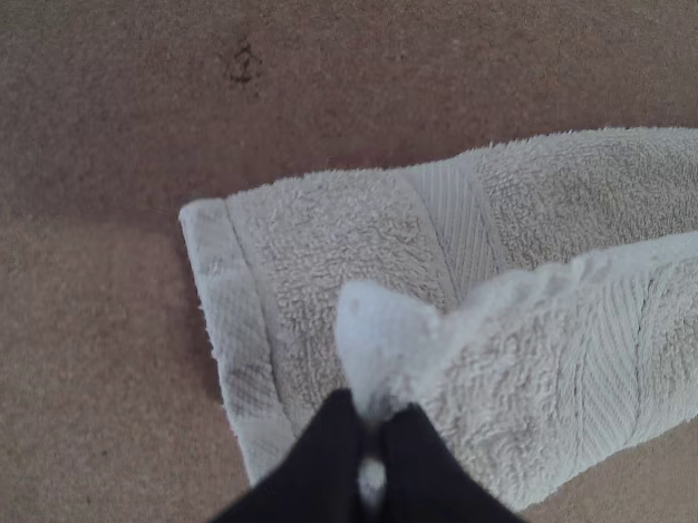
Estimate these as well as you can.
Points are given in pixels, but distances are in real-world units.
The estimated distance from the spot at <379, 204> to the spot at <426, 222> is 15mm.
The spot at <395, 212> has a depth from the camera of 185mm.
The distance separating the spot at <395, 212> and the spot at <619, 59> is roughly 124mm.
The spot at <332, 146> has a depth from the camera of 199mm.
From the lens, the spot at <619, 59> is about 219mm away.
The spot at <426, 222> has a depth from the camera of 186mm.
